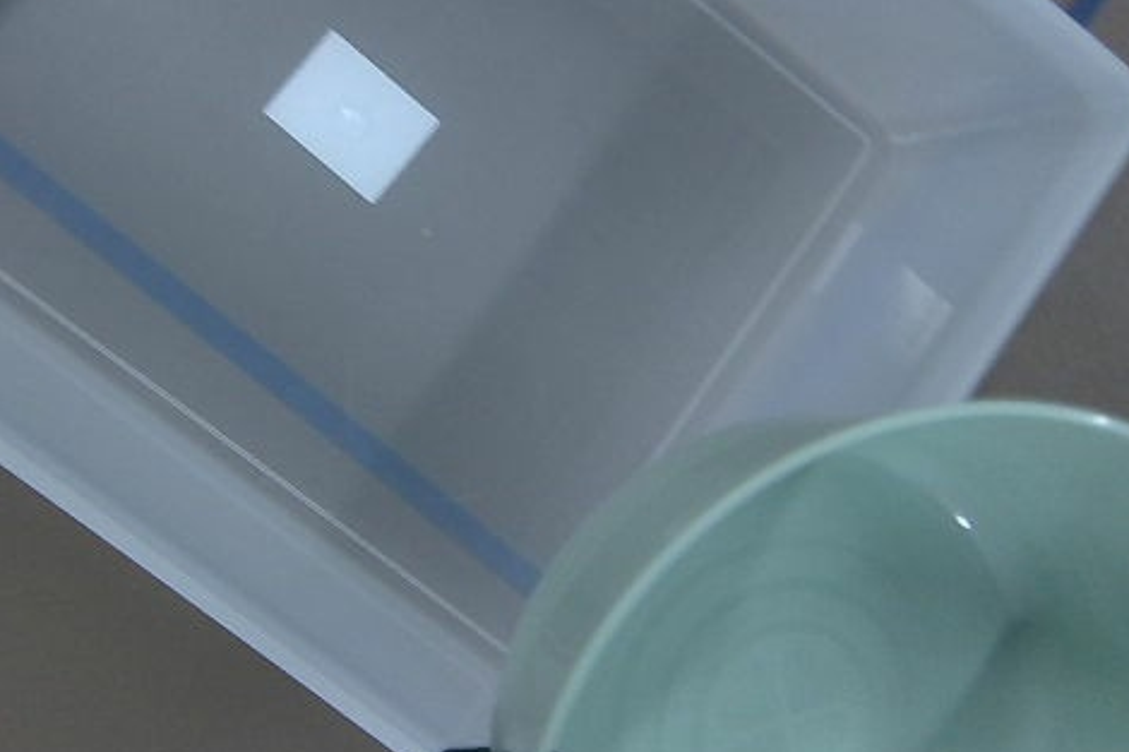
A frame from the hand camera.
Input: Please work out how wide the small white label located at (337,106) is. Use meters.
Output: 0.046 m
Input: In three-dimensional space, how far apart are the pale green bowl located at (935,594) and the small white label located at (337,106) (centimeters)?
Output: 22.0 cm
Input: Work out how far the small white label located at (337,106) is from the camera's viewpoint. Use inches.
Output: 14.0 in
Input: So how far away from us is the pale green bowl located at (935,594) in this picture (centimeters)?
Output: 20.5 cm
